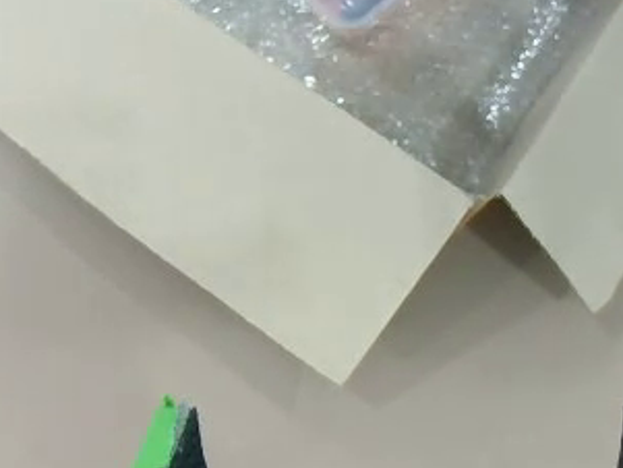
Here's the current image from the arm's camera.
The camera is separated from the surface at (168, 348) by 44.9 centimetres.
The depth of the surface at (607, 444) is 44.0 centimetres.
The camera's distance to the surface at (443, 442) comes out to 44.0 centimetres.
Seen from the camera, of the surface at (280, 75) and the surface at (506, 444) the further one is the surface at (506, 444).
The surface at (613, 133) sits 39.3 centimetres from the camera.
